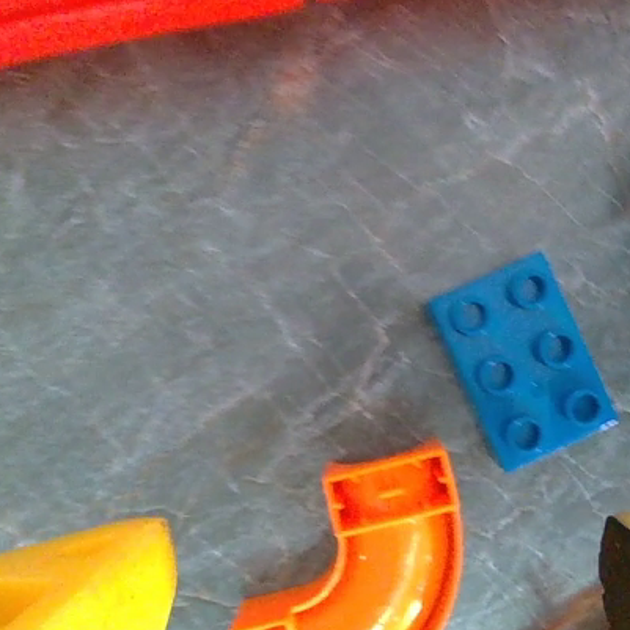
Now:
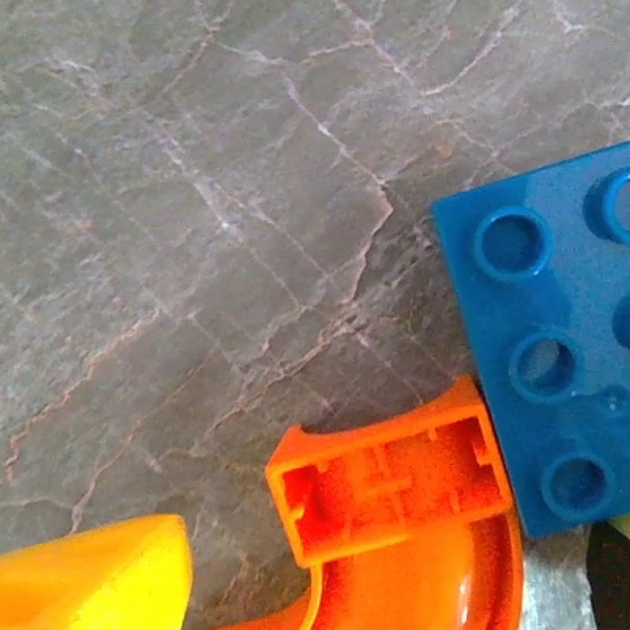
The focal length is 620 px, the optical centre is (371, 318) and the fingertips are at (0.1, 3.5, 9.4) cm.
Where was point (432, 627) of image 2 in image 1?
[408, 582]
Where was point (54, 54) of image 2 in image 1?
[201, 242]
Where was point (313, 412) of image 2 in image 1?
[335, 457]
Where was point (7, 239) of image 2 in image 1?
[159, 345]
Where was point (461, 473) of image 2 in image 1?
[429, 488]
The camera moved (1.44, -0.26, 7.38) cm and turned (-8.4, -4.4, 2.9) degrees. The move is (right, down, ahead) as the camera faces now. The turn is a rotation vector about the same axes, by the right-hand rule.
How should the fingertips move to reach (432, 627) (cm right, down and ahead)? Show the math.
In image 1: (408, 582)
Lens distortion: small
With the camera's turn undone = (408, 582) rotated by (8.4, 4.4, -2.9) degrees = (464, 479)
Shift in y = 479 − 627 = -148 px
Pixels from centre = 479 − 318 = 161 px
Depth = (focal length × move down − pixels from centre × move ahead) / shift = (620 × (-0.26) − 161 × 7.38) / (-148) = (-161.2 − 1188.18) / (-148) = -1349.38 / (-148) = 9.1 cm
Right of the camera = (x − centre x) × depth / focal length = (432 − 371) × 9.1 / 620 = 0.9 cm
Down from the camera = (y − centre y) × depth / focal length = (627 − 318) × 9.1 / 620 = 4.5 cm
Offset = (right, down, depth) − fingertips = (0.9, 4.5, 9.1) − (0.1, 3.5, 9.4) = (0.8, 1.0, -0.3) cm
Would closing now pinch that exact spot? yes
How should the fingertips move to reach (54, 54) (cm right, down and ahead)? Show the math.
In image 1: (201, 242)
Lens distortion: small
With the camera's turn undone = (201, 242) rotated by (8.4, 4.4, -2.9) degrees = (241, 157)
Shift in x = 241 − 54 = 187 px
Pixels from centre = 241 − 371 = -130 px
Depth = (focal length × move right − pixels from centre × move ahead) / shift = (620 × 1.44 − (-130) × 7.38) / 187 = (892.8 − (-959.4)) / 187 = 1852.2 / 187 = 9.9 cm
Right of the camera = (x − centre x) × depth / focal length = (54 − 371) × 9.9 / 620 = -5.1 cm
Down from the camera = (y − centre y) × depth / focal length = (54 − 318) × 9.9 / 620 = -4.2 cm
Offset = (right, down, depth) − fingertips = (-5.1, -4.2, 9.9) − (0.1, 3.5, 9.4) = (-5.2, -7.7, 0.5) cm
Would closing now pinch that exact spot? no
